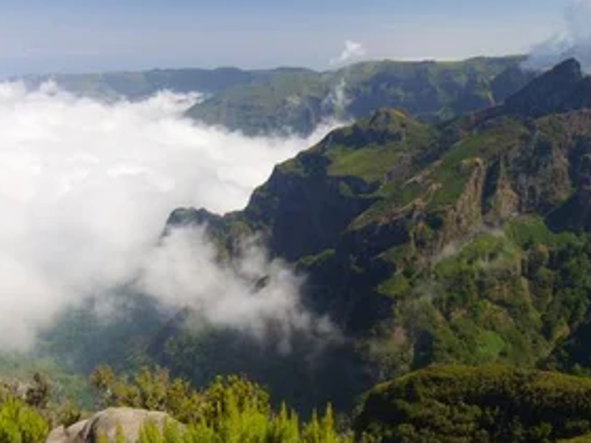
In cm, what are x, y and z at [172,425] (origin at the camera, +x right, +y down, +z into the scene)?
(-236, 392, 1220)

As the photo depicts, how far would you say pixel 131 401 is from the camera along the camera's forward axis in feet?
188

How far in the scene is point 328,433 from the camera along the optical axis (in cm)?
1074

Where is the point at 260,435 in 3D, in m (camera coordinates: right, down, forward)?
(-0.62, 3.83, 11.50)

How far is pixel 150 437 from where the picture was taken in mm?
11674

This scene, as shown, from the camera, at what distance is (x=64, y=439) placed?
2225 centimetres

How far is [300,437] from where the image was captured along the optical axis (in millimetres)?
11942

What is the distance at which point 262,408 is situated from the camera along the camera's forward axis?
51.2ft

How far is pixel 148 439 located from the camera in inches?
456

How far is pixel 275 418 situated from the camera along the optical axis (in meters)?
12.2

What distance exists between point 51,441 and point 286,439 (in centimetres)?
1189

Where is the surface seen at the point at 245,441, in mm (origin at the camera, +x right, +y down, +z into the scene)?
(-835, 3723, 10827)

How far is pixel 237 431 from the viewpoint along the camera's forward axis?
10.9m
